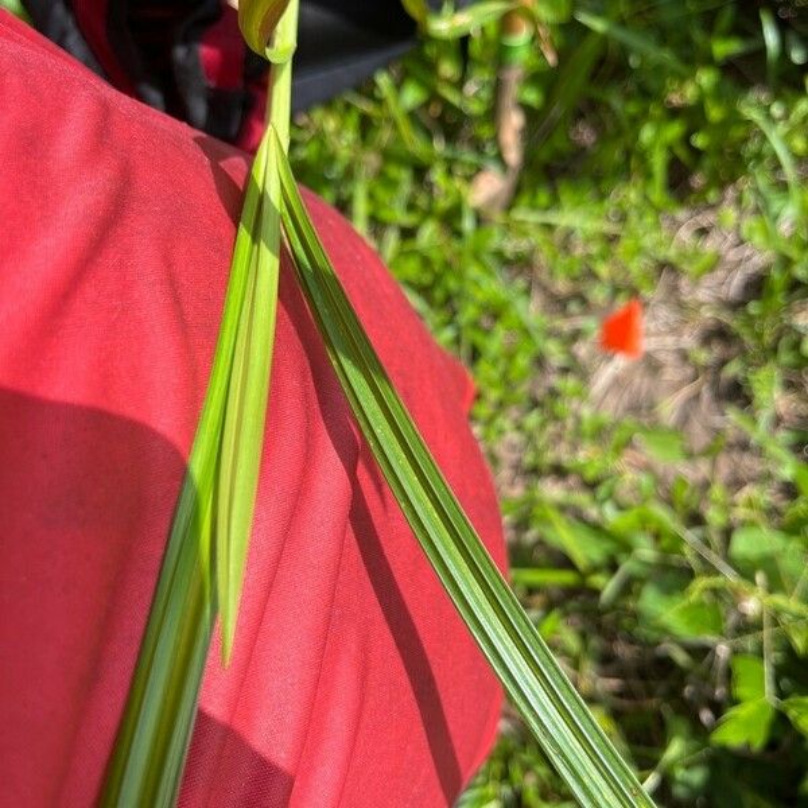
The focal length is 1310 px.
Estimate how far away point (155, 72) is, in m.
0.481
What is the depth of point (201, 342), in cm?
37.1
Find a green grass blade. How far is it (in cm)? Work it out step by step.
Location: (181, 582)
Edge pixels: (143, 803), (267, 140)
Size in pixels = sqrt((267 - 143)^2 + (803 - 140)^2) = 674 px
Actual size ≈ 17.5 cm
Distance = focal length * actual size / size in pixels = 1310 * 17.5 / 674 = 34.0 cm
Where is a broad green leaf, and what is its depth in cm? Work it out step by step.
Location: (247, 410)
Edge pixels: (226, 660), (275, 143)
Size in pixels = sqrt((275 - 226)^2 + (660 - 143)^2) = 519 px
Actual size ≈ 14.4 cm
Distance = focal length * actual size / size in pixels = 1310 * 14.4 / 519 = 36.3 cm
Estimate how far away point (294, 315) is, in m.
0.411
